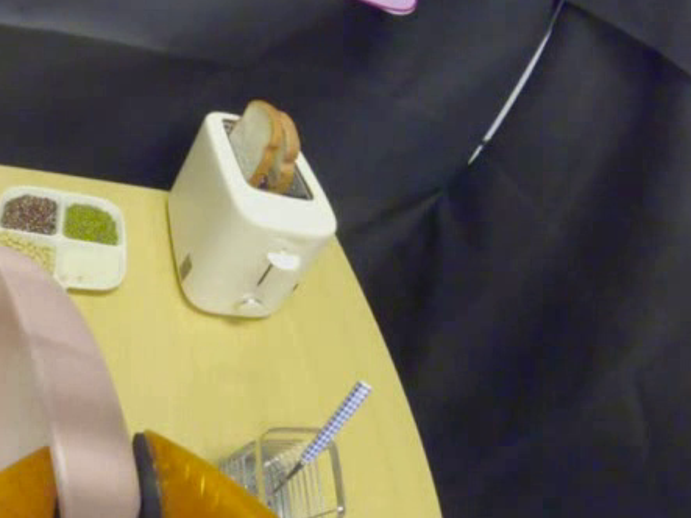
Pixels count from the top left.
Can you see whether the pale wooden table at (189, 359) or the checked-handle spoon at (328, 434) is farther from the camera? The pale wooden table
Say the depth of the white toaster at (247, 227). [cm] Around 49.0 cm
How far is the checked-handle spoon at (328, 434) from the pale wooden table at (189, 359)? [cm] Around 20.7 cm
When you look at this picture and think about how far things are from the camera, which would you say is nearer, the surface at (478, 173) or the surface at (150, 220)? The surface at (150, 220)
Which is nearer to the camera, would you say: the surface at (155, 461) or the surface at (223, 390)? The surface at (155, 461)
From the camera's viewpoint, is the surface at (127, 278) closer in than the surface at (426, 119)? Return a boolean. True
Measure how far the white toaster at (247, 227) and the surface at (223, 390) are from each other. [cm] Around 20.1 cm
